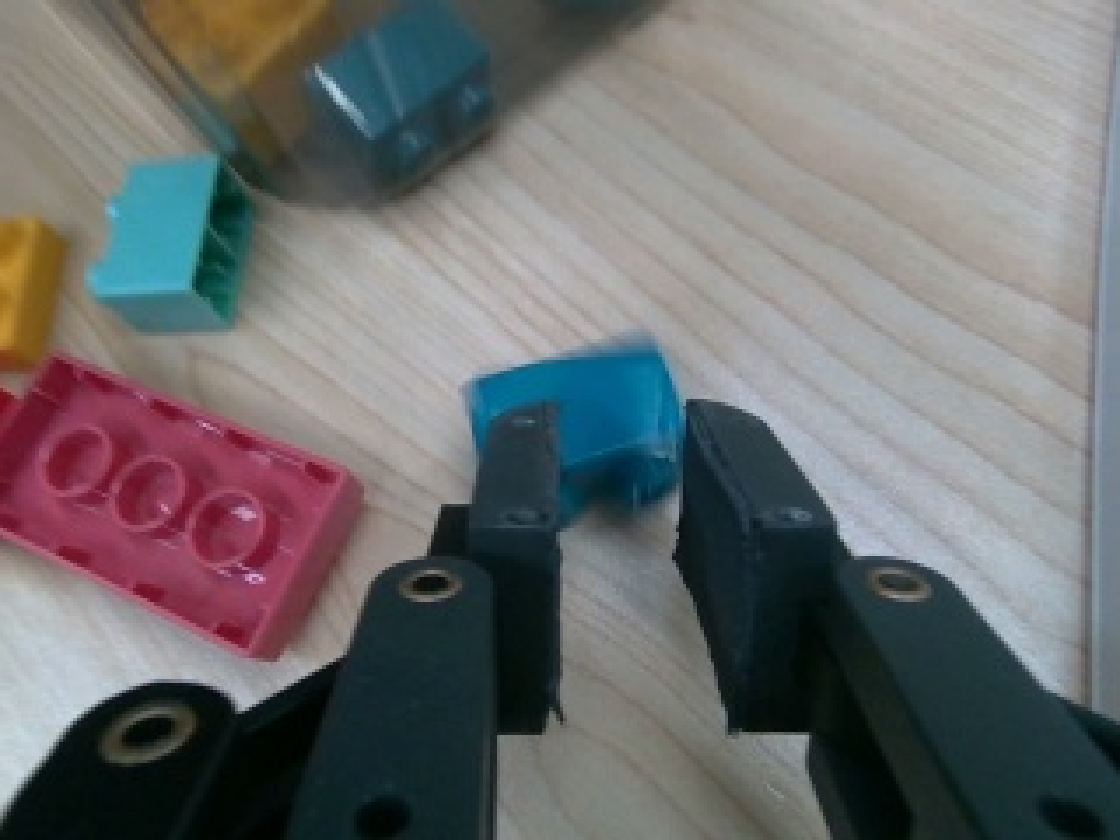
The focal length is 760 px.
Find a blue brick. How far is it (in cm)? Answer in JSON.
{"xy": [589, 421], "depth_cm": 10.6}
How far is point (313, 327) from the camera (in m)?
0.149
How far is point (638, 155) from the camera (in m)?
0.156
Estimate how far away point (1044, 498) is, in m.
0.121
